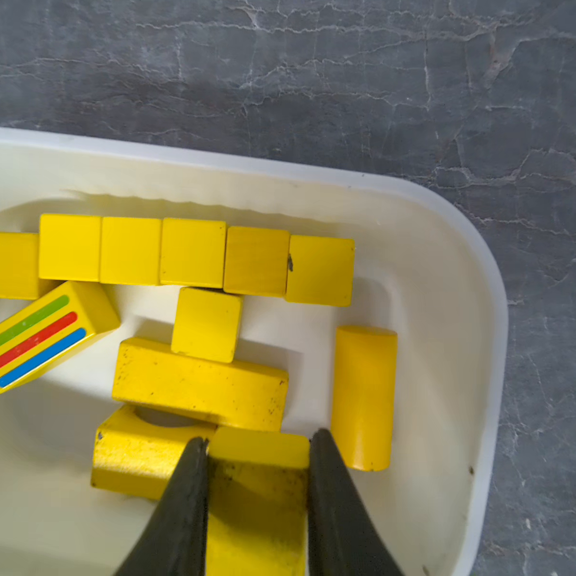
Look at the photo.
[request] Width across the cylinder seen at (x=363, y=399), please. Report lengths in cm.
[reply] It measures about 2.9 centimeters.
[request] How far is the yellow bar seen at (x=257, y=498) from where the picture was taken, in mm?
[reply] It's about 78 millimeters away.
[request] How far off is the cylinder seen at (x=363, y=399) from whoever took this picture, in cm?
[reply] I'd say 15.6 centimeters.
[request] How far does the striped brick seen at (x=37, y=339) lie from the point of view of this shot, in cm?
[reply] The striped brick seen at (x=37, y=339) sits about 15.7 centimeters away.
